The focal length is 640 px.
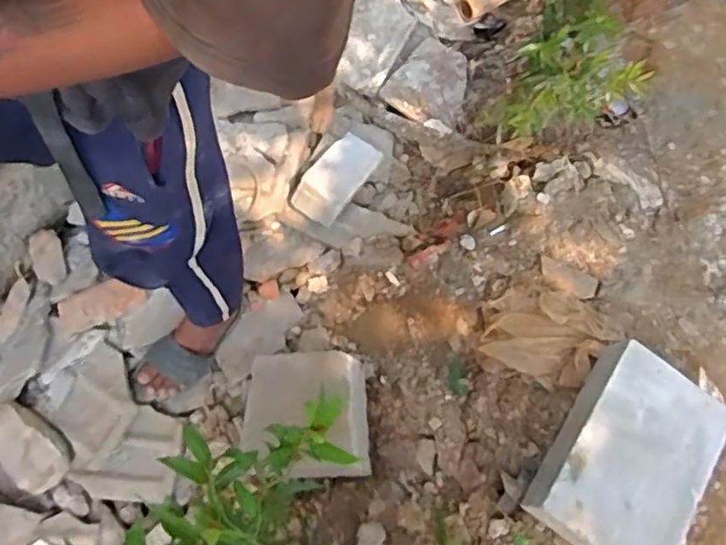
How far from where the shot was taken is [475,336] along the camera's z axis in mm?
1210

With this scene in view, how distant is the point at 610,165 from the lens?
1.32 meters

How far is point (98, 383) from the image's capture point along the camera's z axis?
1.28 m

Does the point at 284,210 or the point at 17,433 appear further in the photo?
the point at 284,210

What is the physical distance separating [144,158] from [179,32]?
294 mm

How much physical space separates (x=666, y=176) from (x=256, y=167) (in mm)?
907

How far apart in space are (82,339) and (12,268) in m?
0.23

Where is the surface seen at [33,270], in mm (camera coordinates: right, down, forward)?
(-680, -7, 1360)

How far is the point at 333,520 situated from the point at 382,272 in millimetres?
481

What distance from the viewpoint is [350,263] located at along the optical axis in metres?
1.35

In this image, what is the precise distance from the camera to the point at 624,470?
944 millimetres

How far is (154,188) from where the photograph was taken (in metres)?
0.64

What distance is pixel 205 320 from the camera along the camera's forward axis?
47.74 inches

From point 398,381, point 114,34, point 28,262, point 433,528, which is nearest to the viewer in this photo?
point 114,34

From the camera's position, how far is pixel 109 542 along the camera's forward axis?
3.968 ft

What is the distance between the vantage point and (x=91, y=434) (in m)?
1.25

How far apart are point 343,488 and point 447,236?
539mm

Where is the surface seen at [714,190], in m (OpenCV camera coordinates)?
(0.771, -0.179, 1.364)

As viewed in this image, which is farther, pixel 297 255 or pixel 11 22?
pixel 297 255

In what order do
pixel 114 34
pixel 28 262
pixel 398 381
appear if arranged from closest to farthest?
pixel 114 34 → pixel 398 381 → pixel 28 262

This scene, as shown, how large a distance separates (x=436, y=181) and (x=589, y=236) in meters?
0.39

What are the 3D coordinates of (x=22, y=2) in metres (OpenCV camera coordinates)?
(-0.180, -0.144, 0.341)

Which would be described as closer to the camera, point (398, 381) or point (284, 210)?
point (398, 381)
